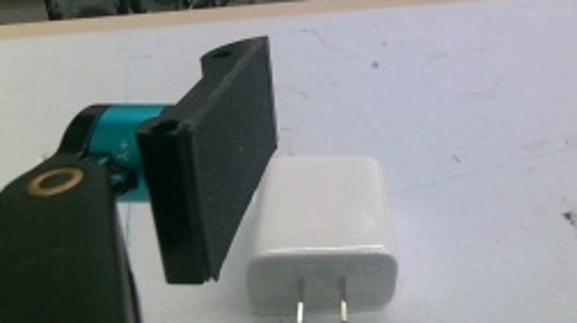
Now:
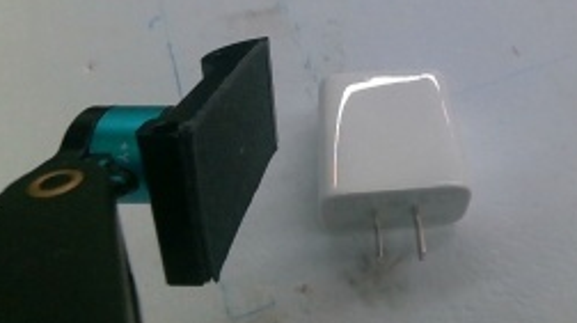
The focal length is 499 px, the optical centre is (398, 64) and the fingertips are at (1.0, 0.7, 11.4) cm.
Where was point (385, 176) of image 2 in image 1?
[314, 242]
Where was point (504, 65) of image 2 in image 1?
[445, 169]
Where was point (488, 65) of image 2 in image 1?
[429, 168]
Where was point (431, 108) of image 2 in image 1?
[367, 182]
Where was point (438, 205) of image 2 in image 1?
[366, 279]
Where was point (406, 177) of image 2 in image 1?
[335, 241]
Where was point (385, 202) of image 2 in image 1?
[313, 271]
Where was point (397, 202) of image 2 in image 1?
[324, 272]
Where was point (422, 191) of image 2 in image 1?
[349, 257]
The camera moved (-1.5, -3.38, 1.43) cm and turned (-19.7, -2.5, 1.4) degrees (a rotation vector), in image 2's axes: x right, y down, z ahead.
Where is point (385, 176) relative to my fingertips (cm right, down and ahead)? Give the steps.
Match in image 1: (314, 242)
Lens distortion: small
Without the rotation = (314, 242) rotated by (19.7, 2.5, -1.4) degrees = (343, 64)
Parallax in y = 64 - 176 = -112 px
Pixels from centre = 64 - 64 = 0 px
Depth = (focal length · move down - pixels from centre · move ahead) / parallax = (499 · (-3.38) - 0 · 1.43) / (-112) = (-1686.62 - 0) / (-112) = -1686.62 / (-112) = 15.1 cm
Right of the camera = (x - centre x) · depth / focal length = (385 - 398) · 15.1 / 499 = -0.4 cm
Down from the camera = (y - centre y) · depth / focal length = (176 - 64) · 15.1 / 499 = 3.4 cm
From the fingertips = (right, down, depth) - fingertips = (-0.4, 3.4, 15.1) - (1.0, 0.7, 11.4) = (-1.4, 2.7, 3.7) cm
Between the fingers? no
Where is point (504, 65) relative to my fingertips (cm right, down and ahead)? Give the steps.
Match in image 1: (445, 169)
Lens distortion: small
Without the rotation = (445, 169) rotated by (19.7, 2.5, -1.4) degrees = (467, -6)
Parallax in y = -6 - 65 = -71 px
Pixels from centre = -6 - 64 = -70 px
Depth = (focal length · move down - pixels from centre · move ahead) / parallax = (499 · (-3.38) - (-70) · 1.43) / (-71) = (-1686.62 - (-100.1)) / (-71) = -1586.52 / (-71) = 22.3 cm
Right of the camera = (x - centre x) · depth / focal length = (504 - 398) · 22.3 / 499 = 4.7 cm
Down from the camera = (y - centre y) · depth / focal length = (65 - 64) · 22.3 / 499 = 0.0 cm
From the fingertips = (right, down, depth) - fingertips = (4.7, 0.0, 22.3) - (1.0, 0.7, 11.4) = (3.7, -0.7, 10.9) cm
Between the fingers? no
